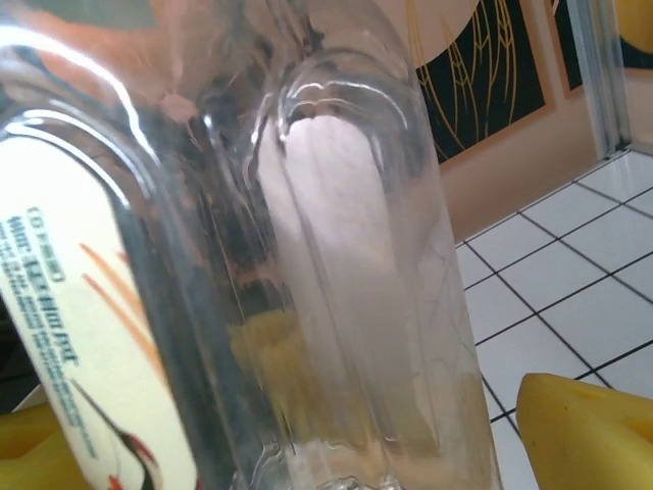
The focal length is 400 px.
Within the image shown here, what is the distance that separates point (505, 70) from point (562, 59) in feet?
0.316

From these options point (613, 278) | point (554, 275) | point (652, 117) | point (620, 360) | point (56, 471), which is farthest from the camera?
point (652, 117)

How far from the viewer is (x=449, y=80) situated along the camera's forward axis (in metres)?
0.638

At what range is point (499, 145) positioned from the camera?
695 mm

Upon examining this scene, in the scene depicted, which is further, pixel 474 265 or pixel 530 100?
pixel 530 100

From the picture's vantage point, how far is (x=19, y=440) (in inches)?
2.77

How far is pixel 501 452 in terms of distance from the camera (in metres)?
0.400

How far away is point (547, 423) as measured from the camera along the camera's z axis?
0.260ft

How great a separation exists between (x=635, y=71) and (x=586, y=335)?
0.441 meters

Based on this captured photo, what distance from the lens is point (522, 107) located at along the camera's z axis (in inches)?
26.45

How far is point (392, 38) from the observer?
0.595 metres

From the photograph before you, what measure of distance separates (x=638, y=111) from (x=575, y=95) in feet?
0.311

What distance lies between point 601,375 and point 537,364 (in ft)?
0.202

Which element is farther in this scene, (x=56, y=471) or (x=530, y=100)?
(x=530, y=100)

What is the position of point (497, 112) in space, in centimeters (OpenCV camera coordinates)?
(28.7, -22.8, 67.1)

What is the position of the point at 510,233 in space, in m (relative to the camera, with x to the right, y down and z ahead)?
(0.294, -0.026, 0.639)

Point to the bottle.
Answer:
(337,255)

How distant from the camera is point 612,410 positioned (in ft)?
0.230
